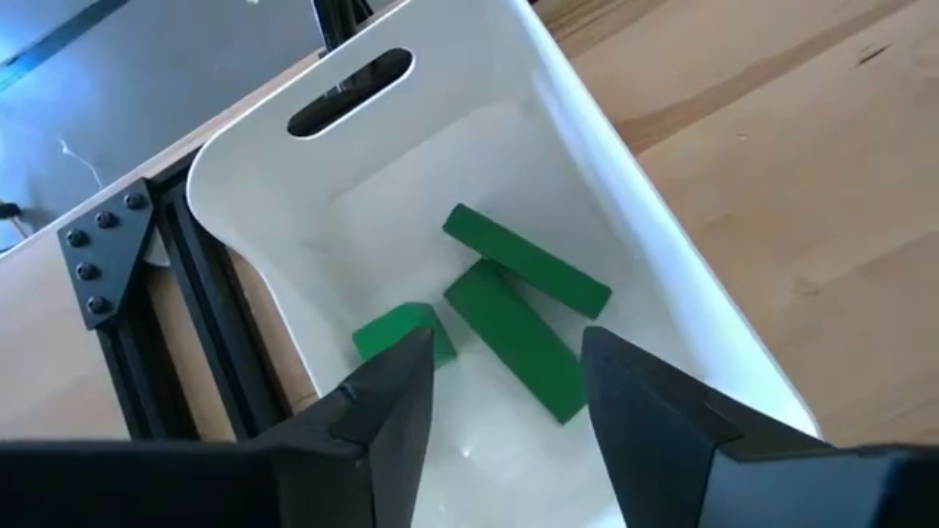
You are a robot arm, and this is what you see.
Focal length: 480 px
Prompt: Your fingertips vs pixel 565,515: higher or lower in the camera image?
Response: Higher

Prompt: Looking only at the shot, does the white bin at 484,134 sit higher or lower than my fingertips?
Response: Higher

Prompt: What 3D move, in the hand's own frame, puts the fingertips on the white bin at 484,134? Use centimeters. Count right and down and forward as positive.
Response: -0.4, -3.7, 14.8

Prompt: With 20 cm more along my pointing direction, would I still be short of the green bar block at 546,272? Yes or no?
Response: No

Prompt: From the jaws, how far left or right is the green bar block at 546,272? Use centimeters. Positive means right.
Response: 2.1

